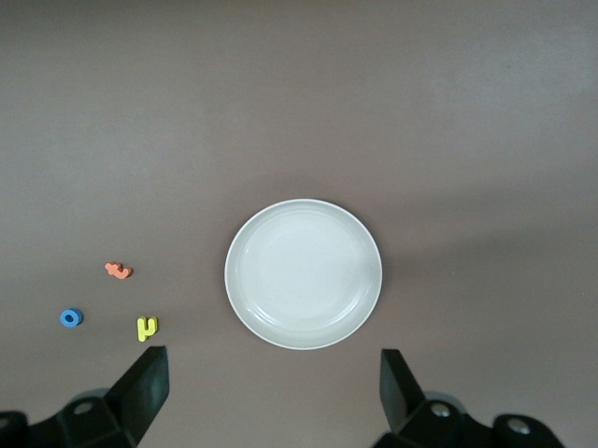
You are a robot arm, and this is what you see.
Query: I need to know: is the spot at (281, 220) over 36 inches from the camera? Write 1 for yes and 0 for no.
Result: 0
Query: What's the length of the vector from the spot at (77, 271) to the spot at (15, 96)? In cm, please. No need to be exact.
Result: 23 centimeters
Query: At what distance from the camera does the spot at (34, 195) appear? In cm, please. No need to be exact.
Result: 46 centimeters
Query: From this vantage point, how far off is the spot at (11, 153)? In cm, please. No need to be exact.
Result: 46 centimeters
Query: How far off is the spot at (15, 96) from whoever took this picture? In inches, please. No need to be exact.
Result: 18 inches
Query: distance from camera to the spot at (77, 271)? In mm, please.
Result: 481 millimeters
